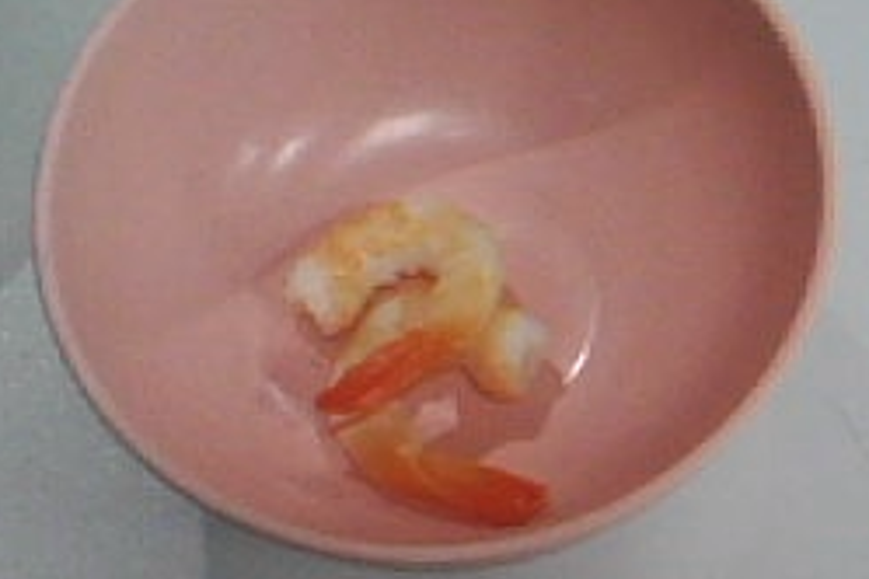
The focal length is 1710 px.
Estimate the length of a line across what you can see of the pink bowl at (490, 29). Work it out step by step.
Actual size ≈ 13.2 cm
Opposite edges: (36, 209), (828, 209)
Size in pixels = 828 − 36 = 792 px
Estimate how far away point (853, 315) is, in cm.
34.0
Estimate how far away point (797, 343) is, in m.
0.270
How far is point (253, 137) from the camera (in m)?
0.330
